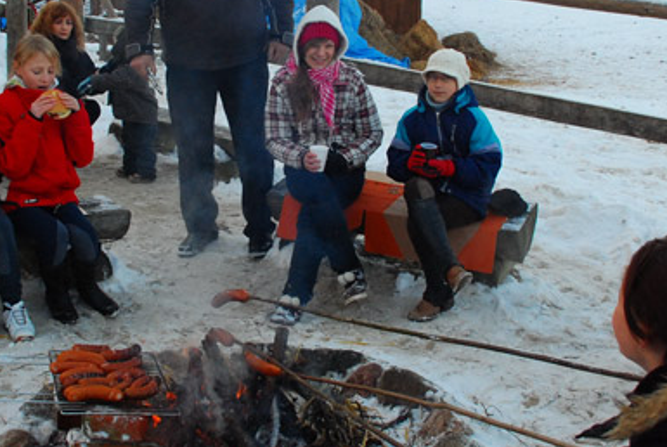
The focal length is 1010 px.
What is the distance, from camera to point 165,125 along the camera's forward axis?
721 centimetres

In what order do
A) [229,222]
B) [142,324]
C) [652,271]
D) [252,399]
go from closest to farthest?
[652,271] < [252,399] < [142,324] < [229,222]

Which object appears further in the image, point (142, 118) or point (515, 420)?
point (142, 118)

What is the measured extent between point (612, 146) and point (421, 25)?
9.65 m

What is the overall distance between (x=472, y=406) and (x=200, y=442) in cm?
101

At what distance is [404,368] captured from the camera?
3.83 meters

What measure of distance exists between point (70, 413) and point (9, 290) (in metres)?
1.14

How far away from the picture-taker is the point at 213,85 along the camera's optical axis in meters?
5.25

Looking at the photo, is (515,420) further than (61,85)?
No

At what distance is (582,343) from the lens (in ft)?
14.1

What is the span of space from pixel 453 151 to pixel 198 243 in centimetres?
149

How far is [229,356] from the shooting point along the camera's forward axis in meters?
3.49

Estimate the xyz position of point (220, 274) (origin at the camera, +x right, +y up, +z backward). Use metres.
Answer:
(-0.56, -0.25, -5.01)

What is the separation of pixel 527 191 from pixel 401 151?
179 centimetres

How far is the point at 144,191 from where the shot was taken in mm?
6386

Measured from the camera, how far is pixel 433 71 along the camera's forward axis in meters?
4.53

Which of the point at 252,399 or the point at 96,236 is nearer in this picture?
the point at 252,399

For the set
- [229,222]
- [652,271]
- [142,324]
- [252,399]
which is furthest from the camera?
[229,222]

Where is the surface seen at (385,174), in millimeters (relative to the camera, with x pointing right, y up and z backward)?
(272, 261, -5338)

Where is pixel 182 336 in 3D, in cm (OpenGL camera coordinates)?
(-63, -48, -427)

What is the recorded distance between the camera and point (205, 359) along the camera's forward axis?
3.42 m

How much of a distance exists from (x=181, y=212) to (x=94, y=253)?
4.76 ft

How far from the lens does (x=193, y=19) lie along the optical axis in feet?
16.6
